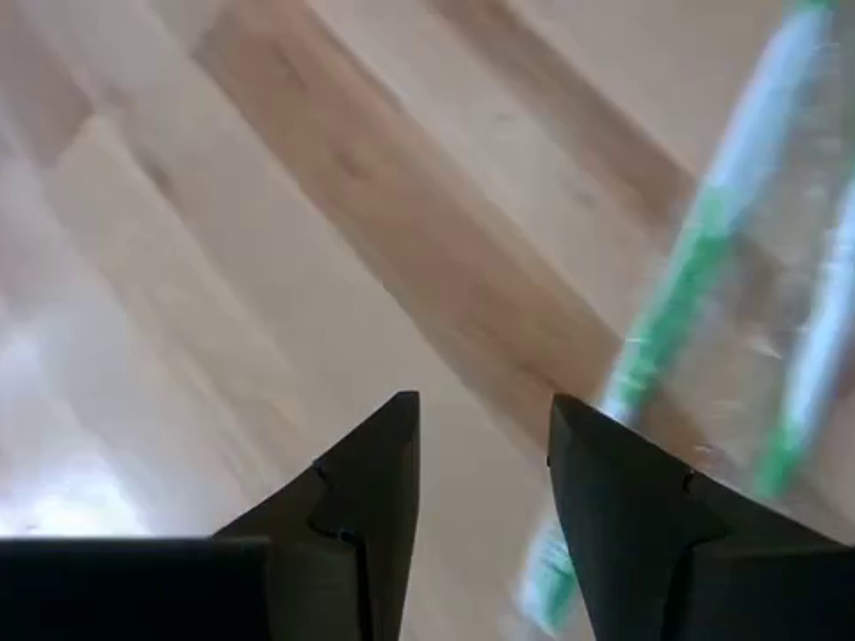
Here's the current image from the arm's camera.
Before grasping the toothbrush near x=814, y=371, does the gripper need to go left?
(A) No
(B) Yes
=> (A) No
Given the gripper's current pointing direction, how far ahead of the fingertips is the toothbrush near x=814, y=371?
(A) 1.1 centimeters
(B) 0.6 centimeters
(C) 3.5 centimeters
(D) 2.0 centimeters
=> (C) 3.5 centimeters
